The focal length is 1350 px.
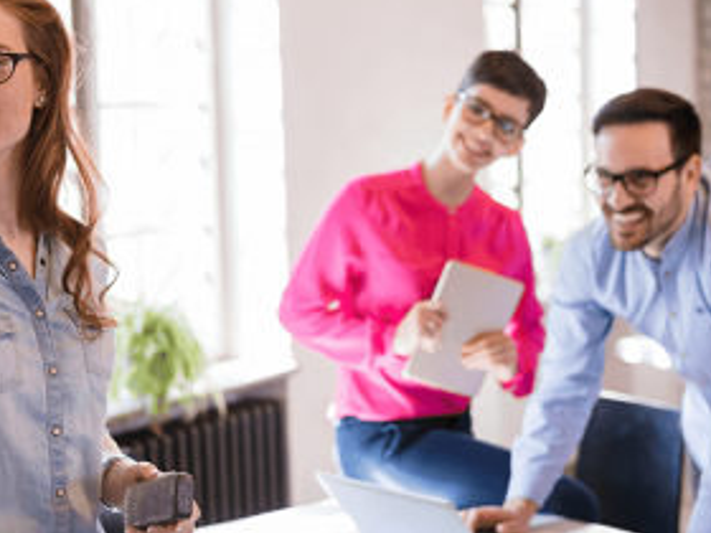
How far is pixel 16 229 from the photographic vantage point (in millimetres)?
1592

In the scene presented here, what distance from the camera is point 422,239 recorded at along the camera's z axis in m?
3.05

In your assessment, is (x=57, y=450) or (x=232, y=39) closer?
(x=57, y=450)

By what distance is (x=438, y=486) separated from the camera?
9.39 ft

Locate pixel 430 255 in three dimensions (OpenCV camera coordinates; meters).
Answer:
(0.17, -0.03, 3.06)

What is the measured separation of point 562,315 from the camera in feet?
8.66

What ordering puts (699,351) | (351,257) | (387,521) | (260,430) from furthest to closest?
(260,430), (351,257), (699,351), (387,521)

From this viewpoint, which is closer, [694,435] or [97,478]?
[97,478]

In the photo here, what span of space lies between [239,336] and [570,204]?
2382 mm

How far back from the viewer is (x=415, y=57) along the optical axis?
15.7 ft

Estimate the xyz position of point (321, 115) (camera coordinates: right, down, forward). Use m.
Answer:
(-0.11, -0.49, 4.39)

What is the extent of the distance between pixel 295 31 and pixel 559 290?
6.20 feet

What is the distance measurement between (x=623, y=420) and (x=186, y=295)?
1844 millimetres

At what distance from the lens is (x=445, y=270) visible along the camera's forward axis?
2.79m

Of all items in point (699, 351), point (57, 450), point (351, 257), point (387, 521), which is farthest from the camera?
point (351, 257)

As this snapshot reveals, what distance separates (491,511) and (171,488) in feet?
3.29

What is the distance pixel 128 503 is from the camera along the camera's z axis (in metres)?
1.56

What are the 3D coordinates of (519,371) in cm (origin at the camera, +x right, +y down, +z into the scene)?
(38, 25, 313)

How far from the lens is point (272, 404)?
13.6ft

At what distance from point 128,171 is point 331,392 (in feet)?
3.20

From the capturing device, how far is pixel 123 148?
13.5 feet

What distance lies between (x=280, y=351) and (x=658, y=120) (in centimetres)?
218

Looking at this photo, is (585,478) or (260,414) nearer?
(585,478)
